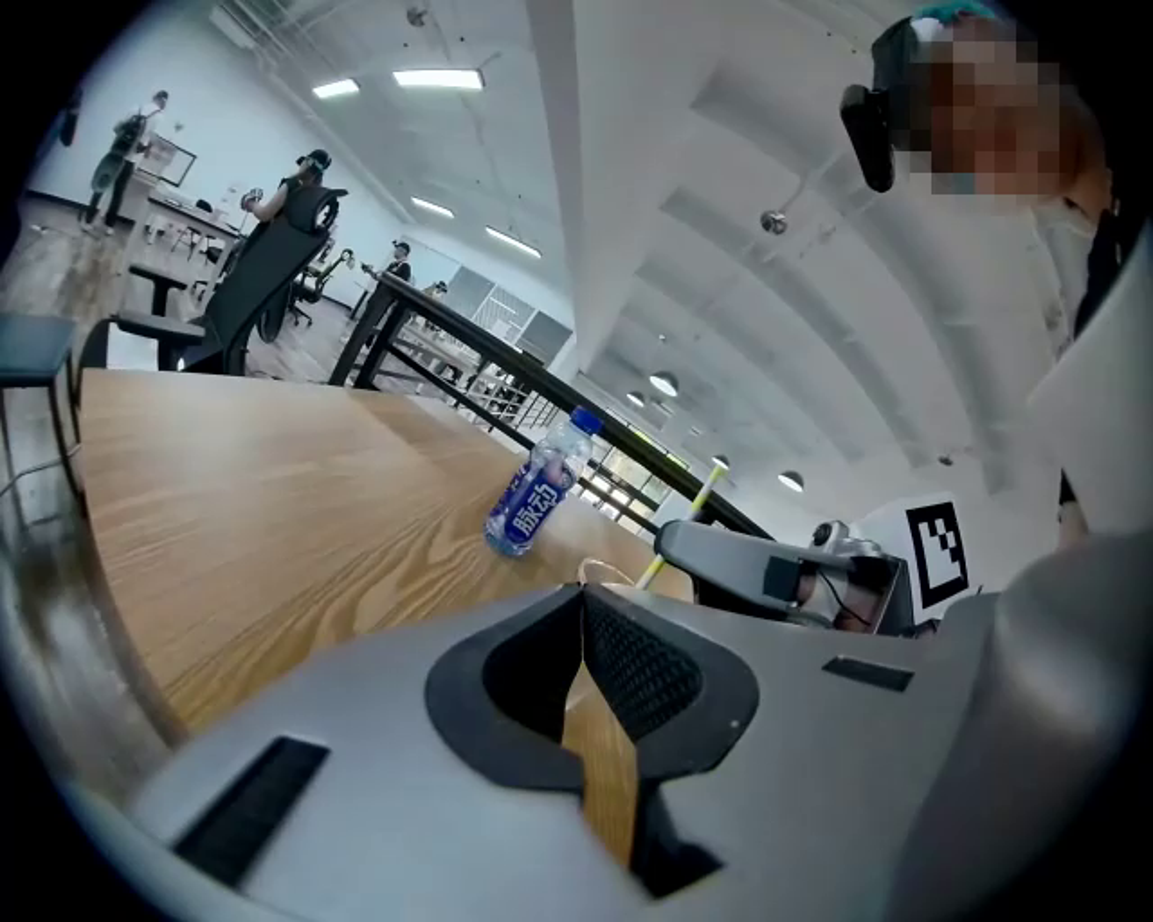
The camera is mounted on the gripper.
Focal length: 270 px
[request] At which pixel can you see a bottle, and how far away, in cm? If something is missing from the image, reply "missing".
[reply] (537, 496), 32.4 centimeters
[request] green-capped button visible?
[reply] nope
